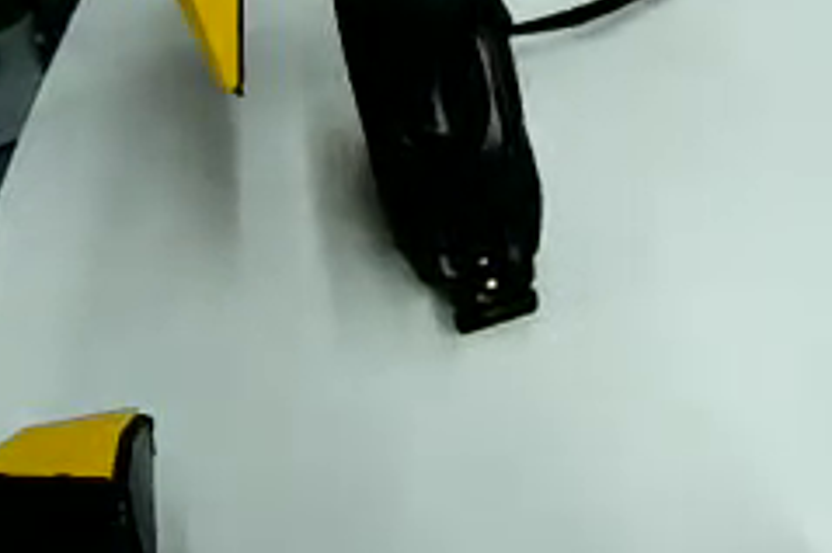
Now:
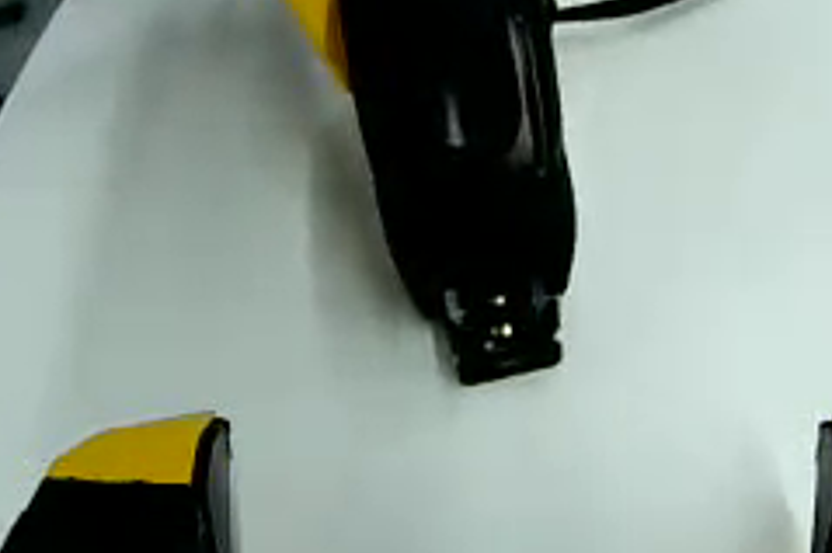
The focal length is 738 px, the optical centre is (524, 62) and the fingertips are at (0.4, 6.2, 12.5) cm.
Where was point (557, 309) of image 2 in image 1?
[531, 263]
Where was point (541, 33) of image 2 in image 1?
[502, 41]
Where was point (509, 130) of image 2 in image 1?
[482, 119]
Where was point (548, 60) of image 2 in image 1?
[509, 63]
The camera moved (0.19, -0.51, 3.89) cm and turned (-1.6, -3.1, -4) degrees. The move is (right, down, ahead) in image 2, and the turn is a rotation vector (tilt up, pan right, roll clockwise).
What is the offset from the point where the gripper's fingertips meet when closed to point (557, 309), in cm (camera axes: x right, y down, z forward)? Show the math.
In image 1: (531, 263)
Lens distortion: small
Without the rotation = (531, 263) rotated by (1.6, 3.1, 4) degrees = (558, 243)
Disparity in y = 243 - 309 = -66 px
Pixels from centre = 243 - 62 = 181 px
Depth = (focal length · move down - pixels from centre · move ahead) / disparity = (738 · (-0.51) - 181 · 3.89) / (-66) = (-376.38 - 704.09) / (-66) = -1080.47 / (-66) = 16.4 cm
Right of the camera ≈ 0.8 cm
Down from the camera ≈ 5.7 cm
Offset = (right, down, depth) - fingertips = (0.8, 5.7, 16.4) - (0.4, 6.2, 12.5) = (0.4, -0.5, 3.9) cm
Between the fingers? no
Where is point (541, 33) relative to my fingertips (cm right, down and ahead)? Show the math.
In image 1: (502, 41)
Lens distortion: too large to triangulate
Estimated depth ≈ 15.6 cm
Right of the camera = (x - centre x) · depth / focal length = (541 - 524) · 15.6 / 738 = 0.4 cm
Down from the camera = (y - centre y) · depth / focal length = (33 - 62) · 15.6 / 738 = -0.6 cm
Offset = (right, down, depth) - fingertips = (0.4, -0.6, 15.6) - (0.4, 6.2, 12.5) = (0.0, -6.8, 3.1) cm
Between the fingers? no
